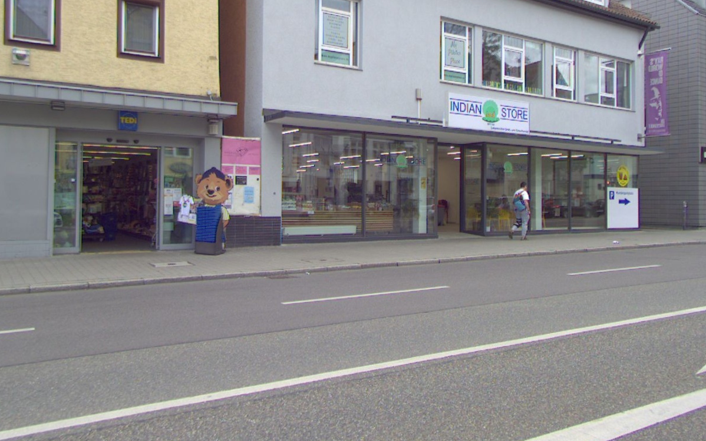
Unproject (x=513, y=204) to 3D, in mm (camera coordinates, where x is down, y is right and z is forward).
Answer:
(-487, 4856, 18185)

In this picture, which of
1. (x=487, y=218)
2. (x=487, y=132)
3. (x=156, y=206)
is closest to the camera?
(x=156, y=206)

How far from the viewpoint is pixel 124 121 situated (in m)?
12.3

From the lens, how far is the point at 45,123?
11.5m

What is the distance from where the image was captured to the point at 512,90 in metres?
19.8

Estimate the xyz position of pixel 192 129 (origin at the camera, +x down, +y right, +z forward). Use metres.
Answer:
(-2.06, -3.80, 13.34)

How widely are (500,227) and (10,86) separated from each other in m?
13.7

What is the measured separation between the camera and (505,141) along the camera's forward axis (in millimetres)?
20852

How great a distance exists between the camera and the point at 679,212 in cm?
2649

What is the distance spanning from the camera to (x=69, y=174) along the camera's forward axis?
12.1 m

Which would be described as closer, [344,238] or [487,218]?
[344,238]

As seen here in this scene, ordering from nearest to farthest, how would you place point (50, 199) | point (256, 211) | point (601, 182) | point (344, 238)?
1. point (50, 199)
2. point (256, 211)
3. point (344, 238)
4. point (601, 182)

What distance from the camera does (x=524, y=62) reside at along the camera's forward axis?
23747 millimetres

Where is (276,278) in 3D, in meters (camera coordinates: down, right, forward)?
(0.92, -1.29, 9.62)

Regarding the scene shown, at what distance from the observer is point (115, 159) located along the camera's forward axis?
833 inches

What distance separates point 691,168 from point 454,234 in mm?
14578

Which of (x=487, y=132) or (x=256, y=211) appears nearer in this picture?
(x=256, y=211)

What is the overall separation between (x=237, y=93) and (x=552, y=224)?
12.4 metres

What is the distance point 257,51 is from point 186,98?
2.78m

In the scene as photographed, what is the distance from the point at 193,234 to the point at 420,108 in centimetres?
804

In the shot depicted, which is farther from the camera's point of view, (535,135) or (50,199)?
(535,135)

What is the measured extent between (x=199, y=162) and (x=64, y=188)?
3043 millimetres

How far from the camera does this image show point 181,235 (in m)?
13.7
